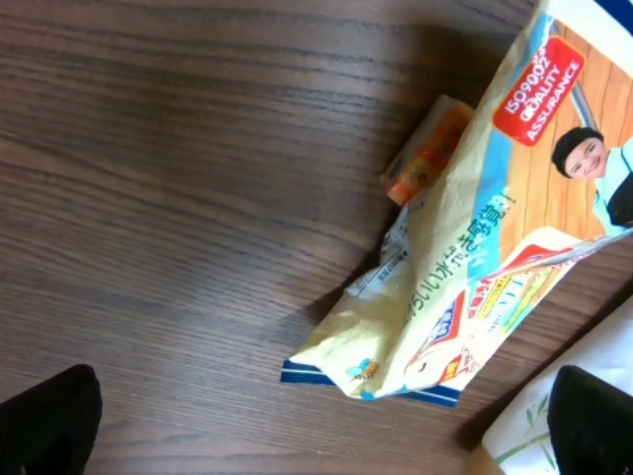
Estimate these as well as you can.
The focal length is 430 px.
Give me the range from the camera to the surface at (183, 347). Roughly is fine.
Around 26 cm.

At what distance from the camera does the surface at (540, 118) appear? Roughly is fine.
Around 13 cm.

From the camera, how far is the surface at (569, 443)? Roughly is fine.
Around 8 cm.

